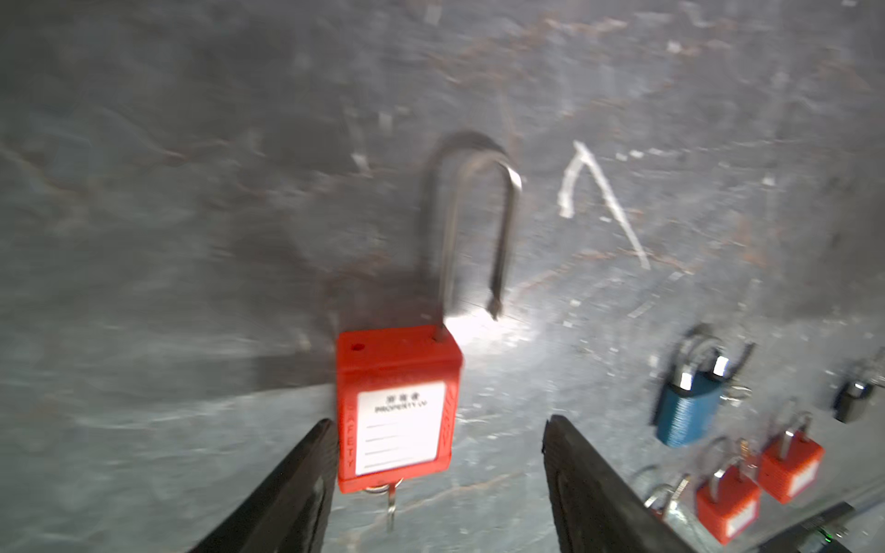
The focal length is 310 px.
**Question:** Suppose someone stood far beyond both objects, looking straight back toward the camera. Which would be nearer to them, the red padlock at (x=791, y=459) or the blue padlock at (x=693, y=392)?
**Answer:** the red padlock

**Question:** Sorting objects by depth in ascending order, with depth measured from the camera, which comes first, the blue padlock at (x=693, y=392) or the red padlock at (x=791, y=459)?
**Answer:** the blue padlock

**Question:** When the gripper slides sideways to push the blue padlock at (x=693, y=392), which side of the gripper leads, right or left, from the camera's view?
**Answer:** right

**Question:** Does the left half of the photo contain more or less of the red padlock at (x=791, y=459) than the right half?
**Answer:** less

**Question:** If this photo were rotated a quarter turn anticlockwise, which part would the red padlock at (x=791, y=459) end up in, top or bottom?
**Answer:** top

